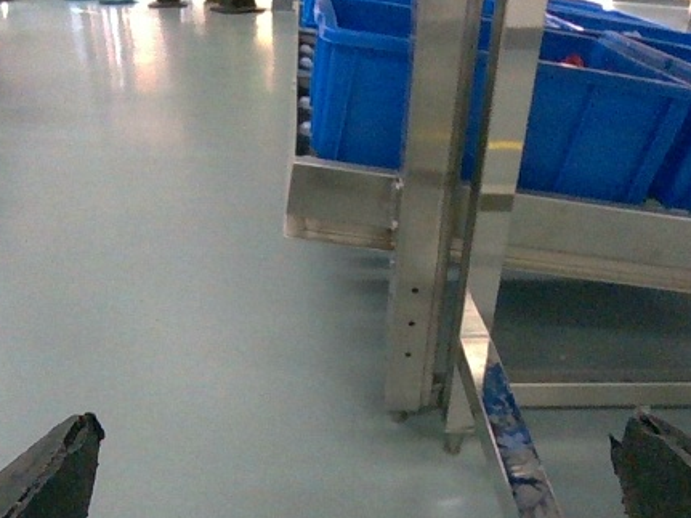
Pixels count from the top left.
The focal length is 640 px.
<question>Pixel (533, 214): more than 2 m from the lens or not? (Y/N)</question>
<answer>N</answer>
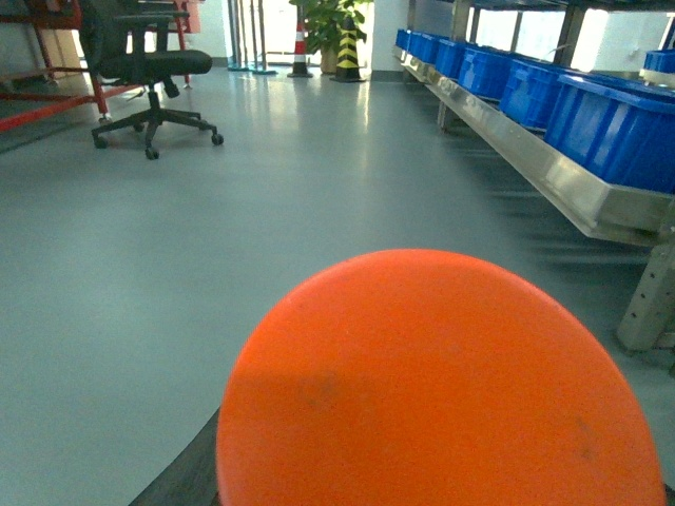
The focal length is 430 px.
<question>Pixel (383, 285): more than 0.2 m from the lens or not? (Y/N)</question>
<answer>N</answer>
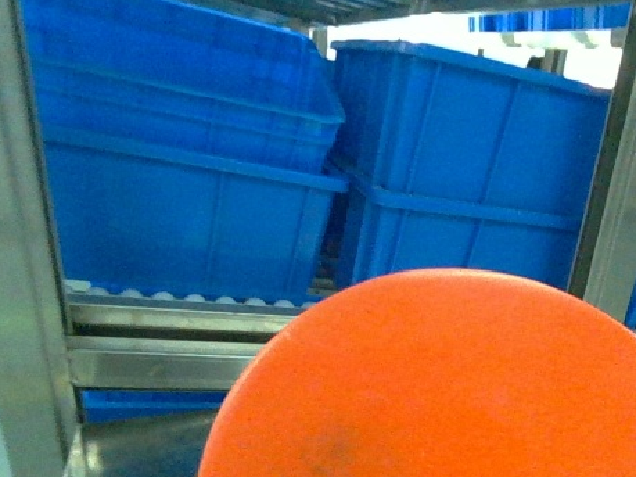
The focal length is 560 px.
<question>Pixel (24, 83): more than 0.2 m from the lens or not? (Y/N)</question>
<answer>Y</answer>
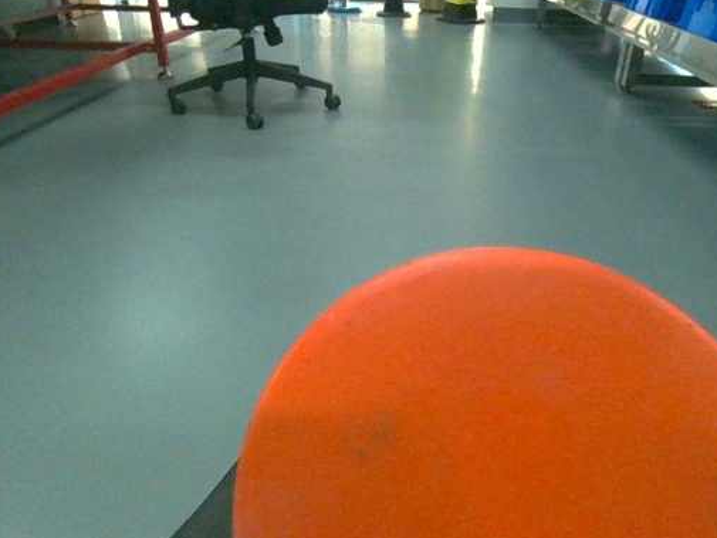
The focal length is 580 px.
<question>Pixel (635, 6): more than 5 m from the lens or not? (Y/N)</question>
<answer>N</answer>
